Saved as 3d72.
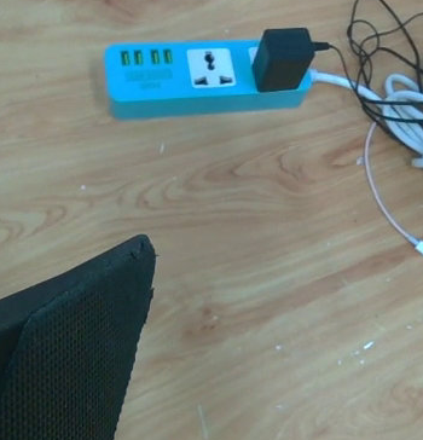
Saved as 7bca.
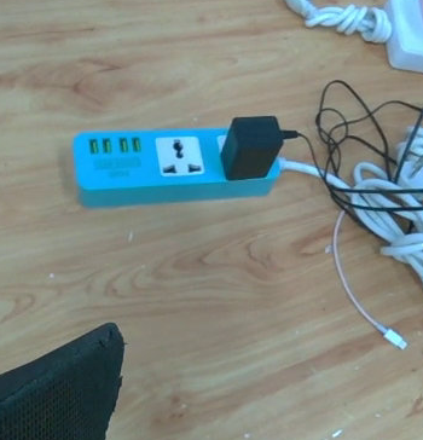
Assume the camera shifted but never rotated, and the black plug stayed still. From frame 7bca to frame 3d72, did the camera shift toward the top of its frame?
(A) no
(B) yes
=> (A)
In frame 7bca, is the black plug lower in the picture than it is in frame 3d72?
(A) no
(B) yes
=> (B)
